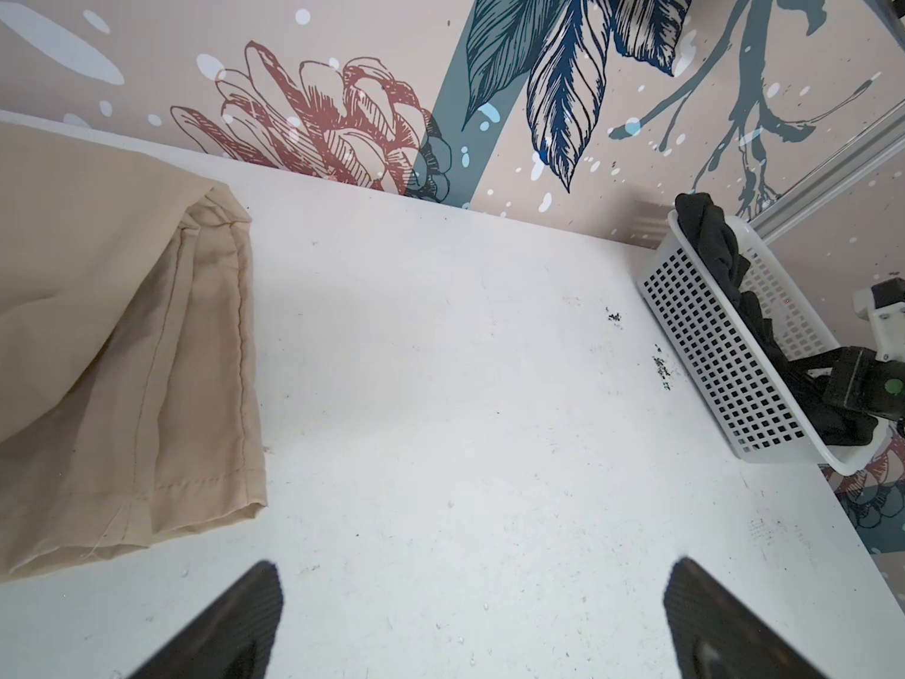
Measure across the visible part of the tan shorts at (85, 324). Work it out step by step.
True size ≈ 23.6 cm
Edge pixels: (85, 140), (85, 563)
Size in pixels = 563 − 140 = 423 px
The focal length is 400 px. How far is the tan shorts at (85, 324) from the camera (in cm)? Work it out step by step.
Distance = focal length × true size / size in pixels = 400 × 23.6 / 423 = 22.3 cm
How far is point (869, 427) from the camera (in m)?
0.470
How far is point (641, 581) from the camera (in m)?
0.366
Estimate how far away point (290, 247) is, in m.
0.355
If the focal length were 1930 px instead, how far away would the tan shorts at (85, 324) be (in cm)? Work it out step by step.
Distance = focal length × true size / size in pixels = 1930 × 23.6 / 423 = 107.7 cm
